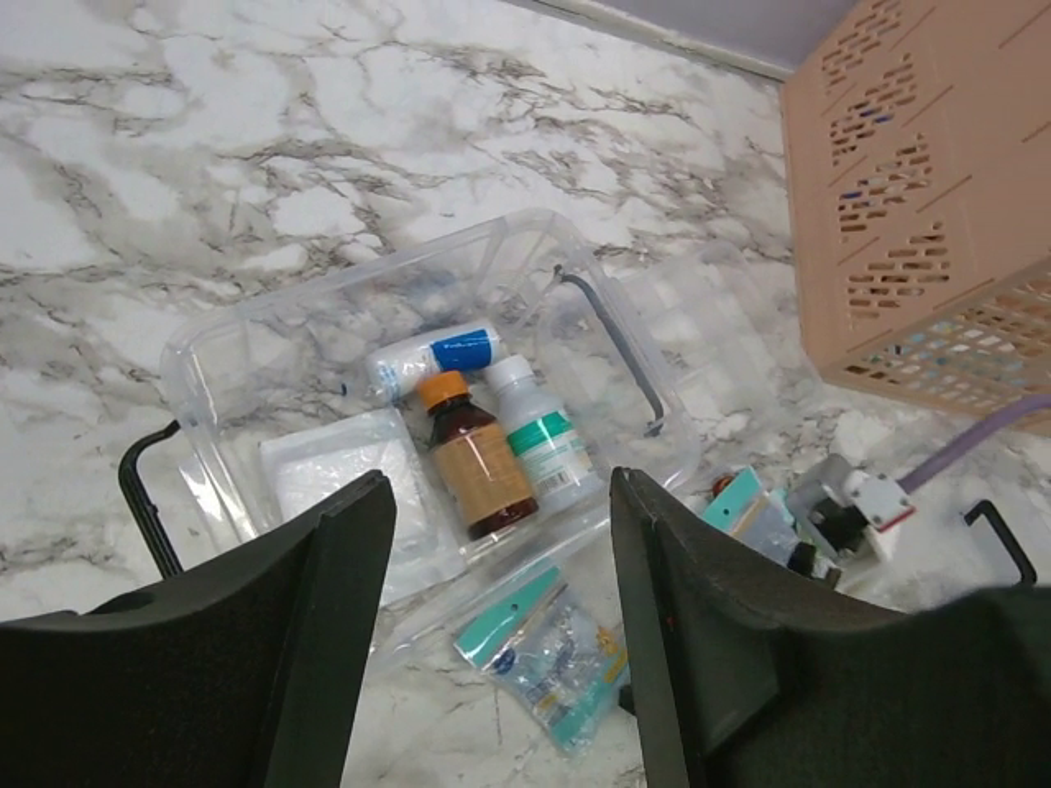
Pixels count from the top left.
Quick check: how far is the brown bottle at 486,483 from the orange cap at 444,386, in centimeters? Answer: Best guess: 6.4 cm.
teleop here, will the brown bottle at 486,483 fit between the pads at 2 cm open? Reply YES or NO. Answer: NO
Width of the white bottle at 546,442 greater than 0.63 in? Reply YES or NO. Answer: YES
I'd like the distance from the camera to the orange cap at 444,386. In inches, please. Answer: Close to 15.1 in.
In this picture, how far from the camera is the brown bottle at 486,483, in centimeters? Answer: Around 36.6 cm.
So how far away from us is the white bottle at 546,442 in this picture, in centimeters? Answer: It's about 38.6 cm away.
